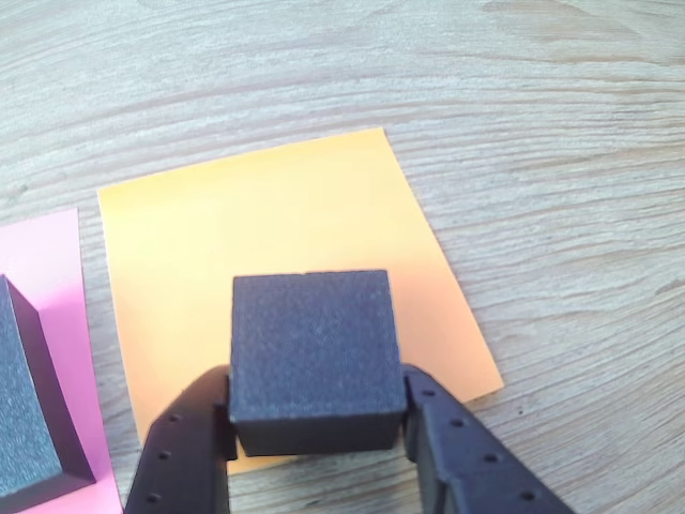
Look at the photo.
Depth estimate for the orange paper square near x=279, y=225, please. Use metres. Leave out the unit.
0.165
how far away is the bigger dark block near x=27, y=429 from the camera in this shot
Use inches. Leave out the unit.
4.4
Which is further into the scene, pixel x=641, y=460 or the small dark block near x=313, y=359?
pixel x=641, y=460
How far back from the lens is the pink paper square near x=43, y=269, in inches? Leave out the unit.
6.1
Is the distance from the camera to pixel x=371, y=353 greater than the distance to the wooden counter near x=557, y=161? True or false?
False.
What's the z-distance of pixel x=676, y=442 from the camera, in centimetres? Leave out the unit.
14.2
